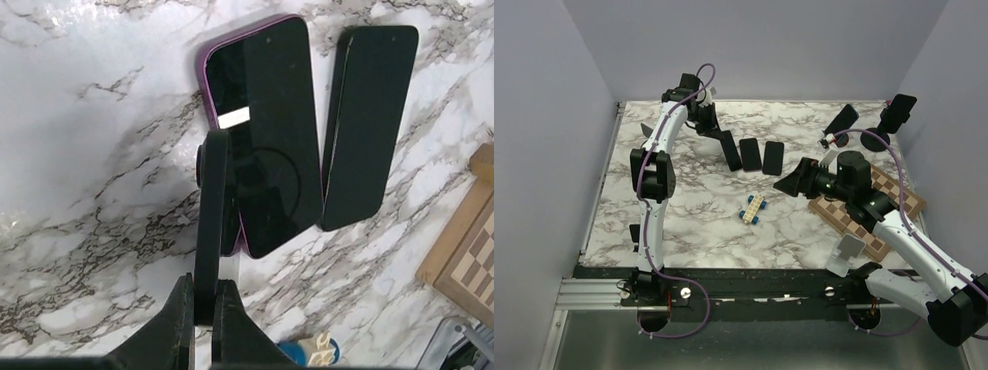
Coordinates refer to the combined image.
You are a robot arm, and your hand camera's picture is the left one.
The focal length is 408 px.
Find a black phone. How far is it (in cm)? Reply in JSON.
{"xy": [367, 122], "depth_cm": 28.9}
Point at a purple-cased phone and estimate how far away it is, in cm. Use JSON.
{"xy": [263, 138], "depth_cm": 24.4}
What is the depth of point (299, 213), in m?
0.291
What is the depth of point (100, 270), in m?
0.231
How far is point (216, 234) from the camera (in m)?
0.126
